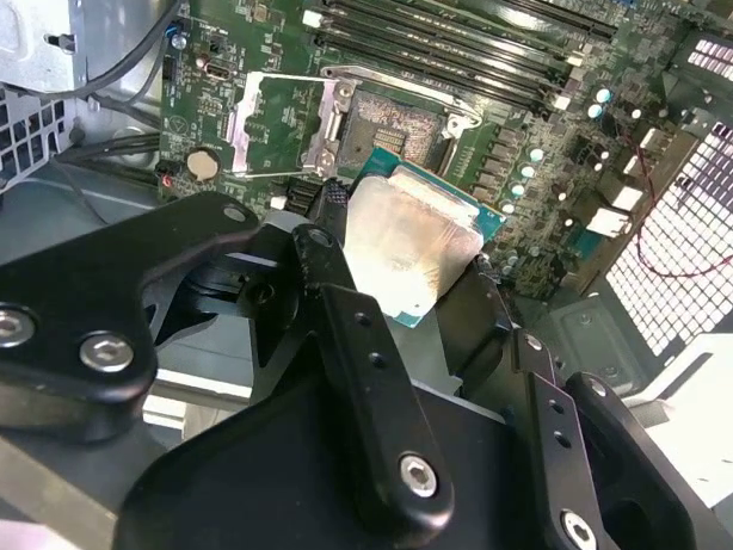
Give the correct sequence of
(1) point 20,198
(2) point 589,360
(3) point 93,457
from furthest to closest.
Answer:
1. (1) point 20,198
2. (2) point 589,360
3. (3) point 93,457

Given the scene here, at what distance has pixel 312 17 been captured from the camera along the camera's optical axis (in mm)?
246

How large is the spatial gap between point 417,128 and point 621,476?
24.1cm

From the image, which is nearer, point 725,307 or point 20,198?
point 725,307

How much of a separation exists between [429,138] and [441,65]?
44 mm

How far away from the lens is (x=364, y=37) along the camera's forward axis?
0.266 m

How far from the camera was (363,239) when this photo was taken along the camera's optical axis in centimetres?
14.3

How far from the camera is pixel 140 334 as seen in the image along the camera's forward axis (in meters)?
0.066

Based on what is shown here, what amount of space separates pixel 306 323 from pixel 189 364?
6.24 inches

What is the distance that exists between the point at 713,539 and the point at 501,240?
0.276 m

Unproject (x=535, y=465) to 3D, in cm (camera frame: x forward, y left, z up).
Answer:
(7.6, -2.7, -3.1)

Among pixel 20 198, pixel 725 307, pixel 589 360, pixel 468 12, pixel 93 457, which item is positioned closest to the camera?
pixel 93 457

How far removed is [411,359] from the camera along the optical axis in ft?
0.957

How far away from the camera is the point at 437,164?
31.0 cm

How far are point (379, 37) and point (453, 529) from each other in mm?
263

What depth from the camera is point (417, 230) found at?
0.140 meters

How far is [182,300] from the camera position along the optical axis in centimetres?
9.9

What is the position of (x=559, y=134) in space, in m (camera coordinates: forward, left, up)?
(0.297, -0.122, 0.089)

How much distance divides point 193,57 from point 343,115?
93 mm

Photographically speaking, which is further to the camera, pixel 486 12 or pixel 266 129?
pixel 266 129

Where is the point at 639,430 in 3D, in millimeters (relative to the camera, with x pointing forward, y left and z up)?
(101, -59, -34)

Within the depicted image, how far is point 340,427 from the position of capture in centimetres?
7.1

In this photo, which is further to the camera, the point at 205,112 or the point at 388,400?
the point at 205,112
